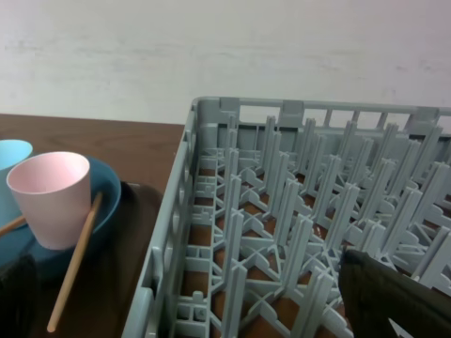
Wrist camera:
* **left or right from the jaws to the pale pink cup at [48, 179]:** left
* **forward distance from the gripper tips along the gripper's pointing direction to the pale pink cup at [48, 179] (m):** 0.219
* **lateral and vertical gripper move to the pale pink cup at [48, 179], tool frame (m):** left: 0.146, down: 0.077
